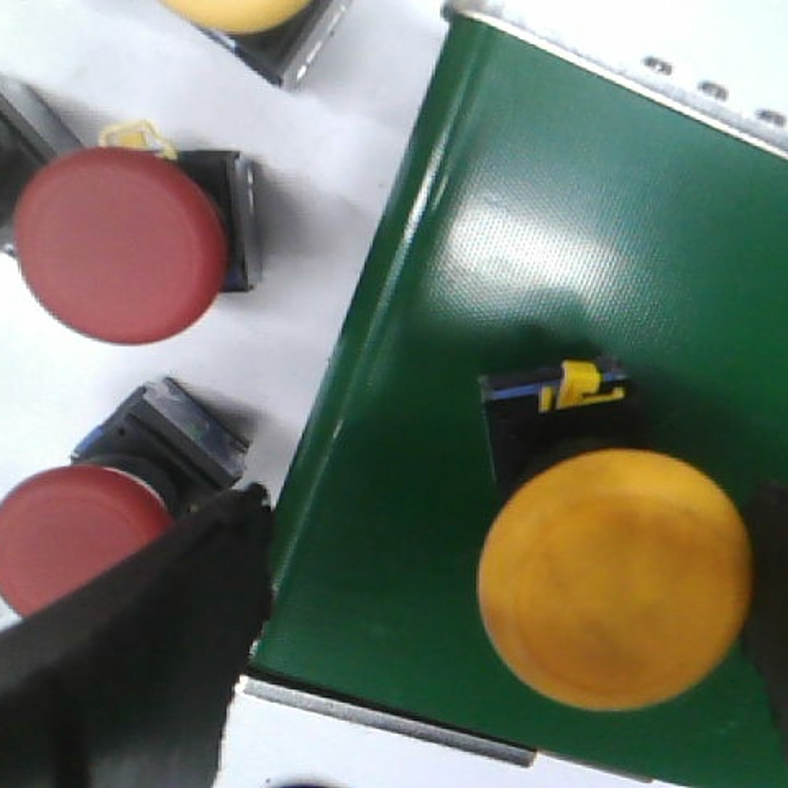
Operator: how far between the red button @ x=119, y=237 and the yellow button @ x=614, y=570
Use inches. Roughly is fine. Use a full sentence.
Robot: A straight line from the red button @ x=119, y=237 to the yellow button @ x=614, y=570 would be 4 in long.
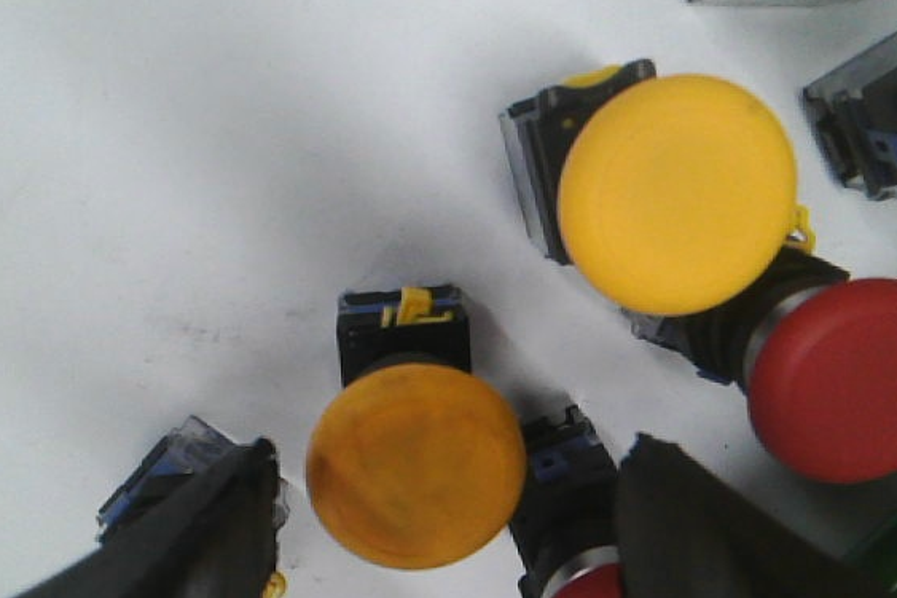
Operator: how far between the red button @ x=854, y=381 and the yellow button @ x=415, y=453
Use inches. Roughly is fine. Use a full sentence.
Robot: A straight line from the red button @ x=854, y=381 to the yellow button @ x=415, y=453 would be 3 in long.
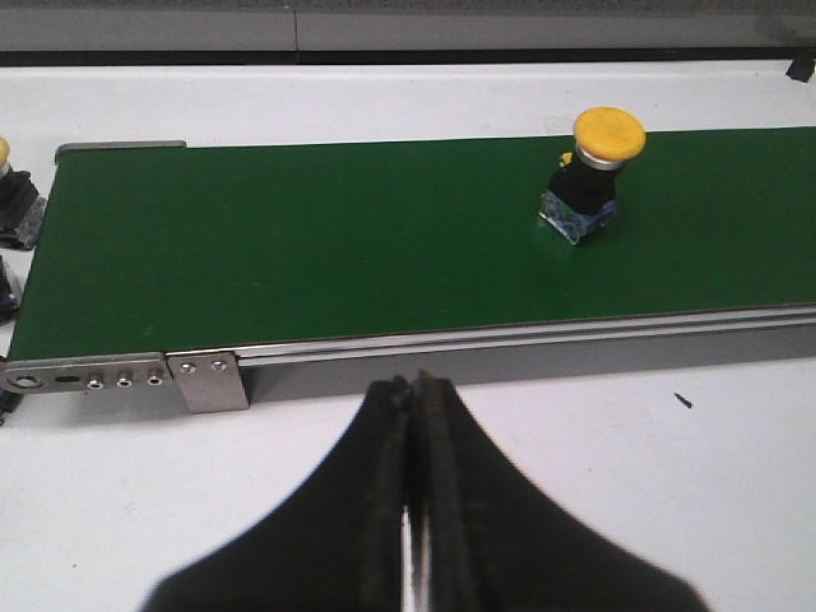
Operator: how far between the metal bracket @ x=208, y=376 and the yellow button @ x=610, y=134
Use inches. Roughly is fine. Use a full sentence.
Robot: A straight line from the metal bracket @ x=208, y=376 to the yellow button @ x=610, y=134 would be 10 in long.
